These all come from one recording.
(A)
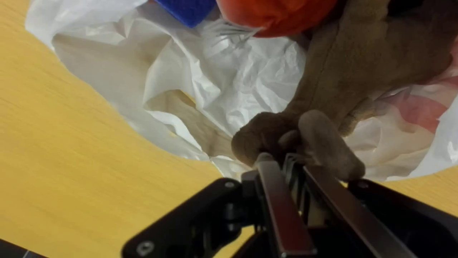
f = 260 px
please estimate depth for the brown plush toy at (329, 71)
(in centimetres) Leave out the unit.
17.0

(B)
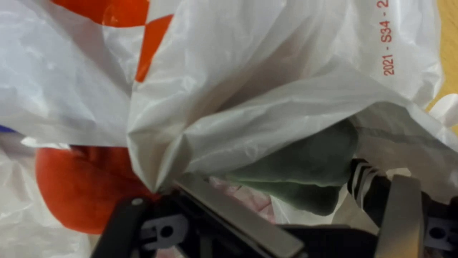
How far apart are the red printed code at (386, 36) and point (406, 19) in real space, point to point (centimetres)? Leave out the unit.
1.7

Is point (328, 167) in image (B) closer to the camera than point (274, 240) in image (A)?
No

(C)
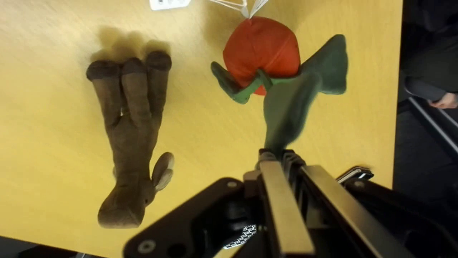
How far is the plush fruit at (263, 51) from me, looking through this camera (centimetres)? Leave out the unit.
21.2

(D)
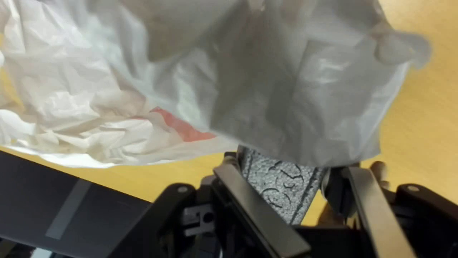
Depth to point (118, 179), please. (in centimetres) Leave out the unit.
65.2

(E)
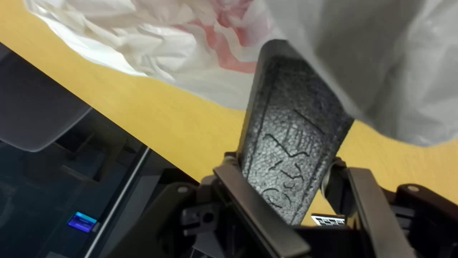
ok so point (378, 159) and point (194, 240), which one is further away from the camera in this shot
point (378, 159)

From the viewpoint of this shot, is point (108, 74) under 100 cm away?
Yes

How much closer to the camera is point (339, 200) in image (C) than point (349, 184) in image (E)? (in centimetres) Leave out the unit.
2.8

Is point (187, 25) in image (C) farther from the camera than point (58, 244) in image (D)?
No

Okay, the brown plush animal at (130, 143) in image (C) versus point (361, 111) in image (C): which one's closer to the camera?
brown plush animal at (130, 143) in image (C)

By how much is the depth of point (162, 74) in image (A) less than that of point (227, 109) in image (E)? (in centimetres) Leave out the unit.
28.1

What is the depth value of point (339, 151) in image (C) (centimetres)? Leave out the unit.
59.0

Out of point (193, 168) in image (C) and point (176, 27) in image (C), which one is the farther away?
point (193, 168) in image (C)

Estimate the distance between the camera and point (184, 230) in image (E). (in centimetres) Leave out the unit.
11.3

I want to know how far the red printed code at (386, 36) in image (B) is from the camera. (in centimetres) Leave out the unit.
18.8

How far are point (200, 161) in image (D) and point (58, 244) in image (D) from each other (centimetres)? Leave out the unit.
47.7

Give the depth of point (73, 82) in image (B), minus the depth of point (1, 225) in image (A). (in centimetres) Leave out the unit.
-34.7

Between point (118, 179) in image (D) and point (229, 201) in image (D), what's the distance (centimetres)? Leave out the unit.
61.9

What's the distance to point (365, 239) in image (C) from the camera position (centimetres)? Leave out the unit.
7.8

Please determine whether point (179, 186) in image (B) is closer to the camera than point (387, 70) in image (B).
Yes

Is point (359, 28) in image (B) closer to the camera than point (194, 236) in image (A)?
No

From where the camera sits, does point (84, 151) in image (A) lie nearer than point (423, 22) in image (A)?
No

